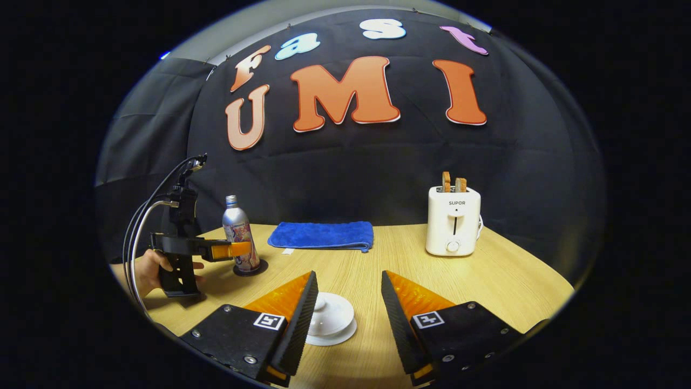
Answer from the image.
| range to the square black-and-white coded marker at (269,320) | 2.5 inches |
| range to the toaster at (453,220) | 12.0 inches |
| the point at (478,203) z-depth | 11.0 inches |
| further back: the point at (387,89) or the point at (311,176) | the point at (311,176) |
| the point at (387,89) / the toaster at (453,220) distance | 18.5 inches |
